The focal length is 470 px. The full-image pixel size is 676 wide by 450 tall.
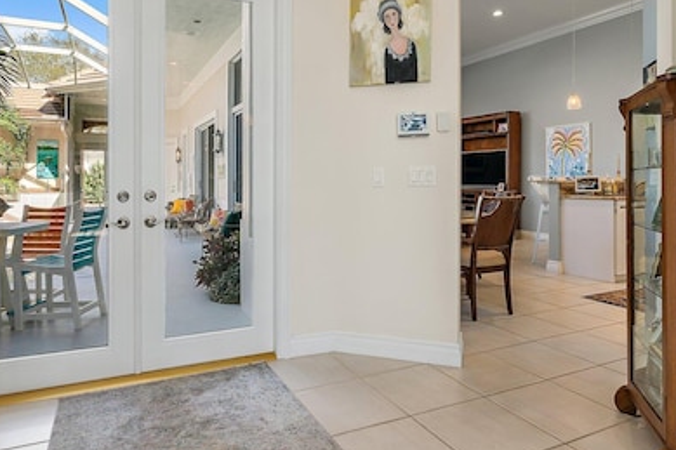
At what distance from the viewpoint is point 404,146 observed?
2.97 metres

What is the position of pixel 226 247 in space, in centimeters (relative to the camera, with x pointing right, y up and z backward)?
(-72, -13, -305)

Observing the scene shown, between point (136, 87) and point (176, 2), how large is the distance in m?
0.58

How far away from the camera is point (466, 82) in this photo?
981 centimetres

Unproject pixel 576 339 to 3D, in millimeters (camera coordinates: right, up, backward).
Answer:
(1688, -794, -3584)

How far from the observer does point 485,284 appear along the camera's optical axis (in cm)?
538

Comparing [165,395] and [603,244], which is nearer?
[165,395]

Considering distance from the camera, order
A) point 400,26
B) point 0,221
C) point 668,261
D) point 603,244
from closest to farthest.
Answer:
point 668,261, point 0,221, point 400,26, point 603,244

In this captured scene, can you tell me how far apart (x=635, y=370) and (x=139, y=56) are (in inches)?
118

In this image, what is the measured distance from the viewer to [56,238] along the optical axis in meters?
2.57

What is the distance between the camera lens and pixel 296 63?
9.46ft

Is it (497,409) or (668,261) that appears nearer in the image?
(668,261)

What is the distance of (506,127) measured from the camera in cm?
885

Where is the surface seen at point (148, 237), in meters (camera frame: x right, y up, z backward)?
(-1.09, -0.06, -2.68)

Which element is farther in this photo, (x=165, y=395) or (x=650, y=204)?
(x=165, y=395)

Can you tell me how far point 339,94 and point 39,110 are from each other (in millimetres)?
1743

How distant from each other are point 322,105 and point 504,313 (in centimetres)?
247

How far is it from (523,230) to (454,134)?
6.75m

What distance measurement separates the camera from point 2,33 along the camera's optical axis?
226cm

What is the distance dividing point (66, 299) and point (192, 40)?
165 cm

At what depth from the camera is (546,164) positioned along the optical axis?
835 cm

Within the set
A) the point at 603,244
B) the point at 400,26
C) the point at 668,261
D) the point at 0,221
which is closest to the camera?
the point at 668,261

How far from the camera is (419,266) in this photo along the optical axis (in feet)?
9.92
